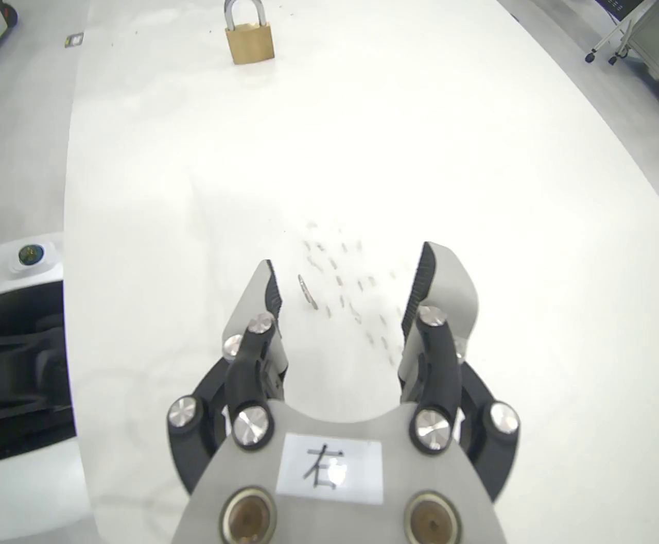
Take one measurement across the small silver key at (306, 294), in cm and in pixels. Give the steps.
True size ≈ 2.8 cm
Opposite edges: (297, 276), (315, 309)
Size in the image = √((315 - 297)² + (309 - 276)²) = 38 px
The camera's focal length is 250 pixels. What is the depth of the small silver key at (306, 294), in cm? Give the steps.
Depth = focal length × true size / size in the image = 250 × 2.8 / 38 = 18.4 cm
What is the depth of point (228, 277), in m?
0.18
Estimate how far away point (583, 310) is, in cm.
19.4
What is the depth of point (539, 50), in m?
0.32
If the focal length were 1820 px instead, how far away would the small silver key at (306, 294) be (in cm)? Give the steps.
Depth = focal length × true size / size in the image = 1820 × 2.8 / 38 = 134.1 cm
